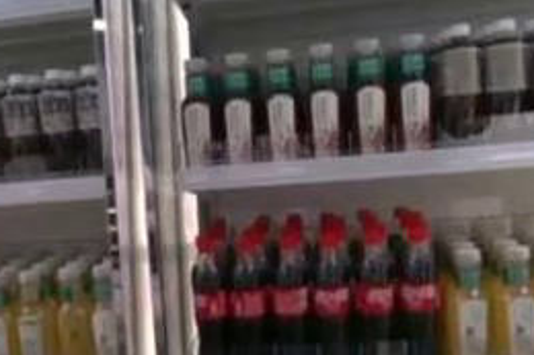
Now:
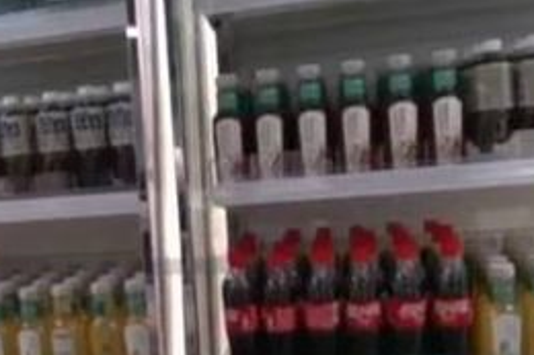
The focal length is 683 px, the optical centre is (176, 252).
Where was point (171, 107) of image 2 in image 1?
[138, 95]
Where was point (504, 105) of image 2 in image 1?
[471, 90]
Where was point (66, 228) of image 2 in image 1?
[36, 215]
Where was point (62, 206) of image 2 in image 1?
[29, 191]
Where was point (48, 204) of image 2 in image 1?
[15, 189]
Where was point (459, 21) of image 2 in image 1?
[429, 7]
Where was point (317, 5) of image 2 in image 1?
out of view
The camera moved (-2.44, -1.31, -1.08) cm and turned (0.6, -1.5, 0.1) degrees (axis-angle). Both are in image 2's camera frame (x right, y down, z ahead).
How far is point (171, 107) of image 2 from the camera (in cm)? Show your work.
Match in image 1: (138, 95)
Lens distortion: small
With the camera's turn undone = (138, 95) rotated by (-0.6, 1.5, -0.1) degrees = (156, 103)
Shift in x = 156 - 171 = -15 px
Pixels from centre = 156 - 176 = -20 px
Depth = (focal length * move right - pixels from centre * move ahead) / shift = (683 * (-2.44) - (-20) * (-1.08)) / (-15) = (-1666.52 - 21.6) / (-15) = -1688.12 / (-15) = 112.5 cm
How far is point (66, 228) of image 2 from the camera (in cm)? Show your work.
Match in image 1: (36, 215)
Lens distortion: small
With the camera's turn undone = (36, 215) rotated by (-0.6, 1.5, -0.1) degrees = (55, 223)
Shift in x = 55 - 66 = -11 px
Pixels from centre = 55 - 176 = -121 px
Depth = (focal length * move right - pixels from centre * move ahead) / shift = (683 * (-2.44) - (-121) * (-1.08)) / (-11) = (-1666.52 - 130.68) / (-11) = -1797.2 / (-11) = 163.4 cm
